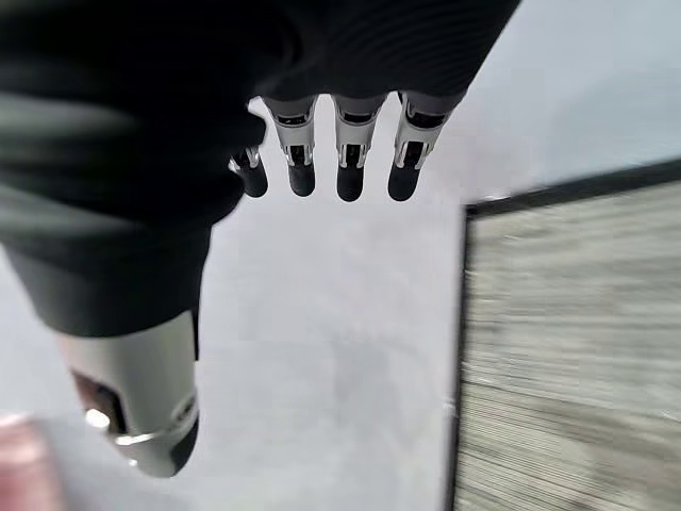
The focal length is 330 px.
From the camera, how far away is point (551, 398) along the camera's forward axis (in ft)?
1.995

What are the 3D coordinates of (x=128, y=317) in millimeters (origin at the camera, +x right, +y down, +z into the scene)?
(-35, 8, 60)

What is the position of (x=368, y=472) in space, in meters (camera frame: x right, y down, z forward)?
(0.068, 0.305, 0.511)

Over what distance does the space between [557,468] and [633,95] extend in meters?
0.585

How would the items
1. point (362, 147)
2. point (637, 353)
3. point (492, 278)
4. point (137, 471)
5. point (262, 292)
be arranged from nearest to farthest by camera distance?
point (362, 147) < point (137, 471) < point (262, 292) < point (637, 353) < point (492, 278)

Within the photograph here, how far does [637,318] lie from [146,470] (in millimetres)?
744

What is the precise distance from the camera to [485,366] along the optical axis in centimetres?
70.9

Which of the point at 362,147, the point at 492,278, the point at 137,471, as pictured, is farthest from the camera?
the point at 492,278

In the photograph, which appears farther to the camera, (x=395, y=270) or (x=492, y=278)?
(x=492, y=278)

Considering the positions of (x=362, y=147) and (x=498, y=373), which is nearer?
(x=362, y=147)

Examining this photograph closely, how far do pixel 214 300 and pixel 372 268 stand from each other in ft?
0.887

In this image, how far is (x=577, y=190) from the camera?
24.76 inches

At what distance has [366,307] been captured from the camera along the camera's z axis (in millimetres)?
538

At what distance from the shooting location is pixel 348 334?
1.664 ft

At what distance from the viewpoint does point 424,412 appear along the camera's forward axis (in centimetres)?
60.4

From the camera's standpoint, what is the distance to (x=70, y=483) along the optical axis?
0.955 feet

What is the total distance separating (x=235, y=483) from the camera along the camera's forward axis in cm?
38.5

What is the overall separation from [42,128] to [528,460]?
0.771 m

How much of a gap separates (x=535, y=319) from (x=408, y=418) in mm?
334

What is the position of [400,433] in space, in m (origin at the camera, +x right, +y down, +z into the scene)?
(0.128, 0.272, 0.562)

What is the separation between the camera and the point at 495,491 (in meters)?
0.616

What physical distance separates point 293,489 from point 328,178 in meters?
0.429

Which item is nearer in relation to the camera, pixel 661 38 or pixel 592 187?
pixel 661 38
